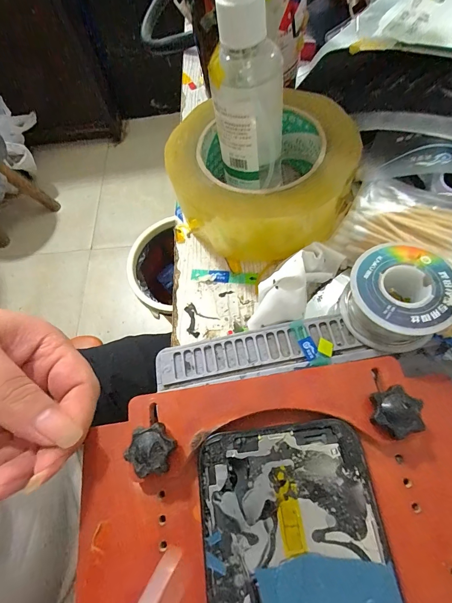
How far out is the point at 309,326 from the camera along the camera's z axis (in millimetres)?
191

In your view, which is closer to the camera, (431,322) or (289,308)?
(431,322)

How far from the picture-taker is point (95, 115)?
3.823 ft

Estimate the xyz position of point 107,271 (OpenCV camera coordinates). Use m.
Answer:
(-0.425, -0.108, 1.112)

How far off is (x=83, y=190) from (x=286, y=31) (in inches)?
50.49

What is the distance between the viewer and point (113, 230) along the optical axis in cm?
119.0

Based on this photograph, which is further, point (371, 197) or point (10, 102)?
point (10, 102)

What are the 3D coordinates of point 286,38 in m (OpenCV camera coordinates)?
(0.043, -0.188, 0.222)

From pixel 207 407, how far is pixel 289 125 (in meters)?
0.200

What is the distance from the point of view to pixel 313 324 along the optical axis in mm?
191

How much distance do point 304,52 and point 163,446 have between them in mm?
364

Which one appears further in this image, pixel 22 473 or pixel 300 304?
pixel 300 304

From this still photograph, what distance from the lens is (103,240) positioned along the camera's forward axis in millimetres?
1163

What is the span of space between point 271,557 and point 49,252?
49.41 inches

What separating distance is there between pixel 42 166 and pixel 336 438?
1.595 m

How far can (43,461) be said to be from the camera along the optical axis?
0.462 ft

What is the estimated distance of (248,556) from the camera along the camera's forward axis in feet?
0.438

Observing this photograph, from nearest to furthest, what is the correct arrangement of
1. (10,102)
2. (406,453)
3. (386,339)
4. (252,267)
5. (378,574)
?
(378,574) → (406,453) → (386,339) → (252,267) → (10,102)

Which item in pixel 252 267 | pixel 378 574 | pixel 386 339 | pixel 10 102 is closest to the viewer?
pixel 378 574

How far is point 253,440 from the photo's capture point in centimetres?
15.2

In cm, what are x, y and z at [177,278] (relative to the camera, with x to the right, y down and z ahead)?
(-3.4, -1.7, 22.2)

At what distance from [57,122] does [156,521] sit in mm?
1478

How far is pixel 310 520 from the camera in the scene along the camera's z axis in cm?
13.7
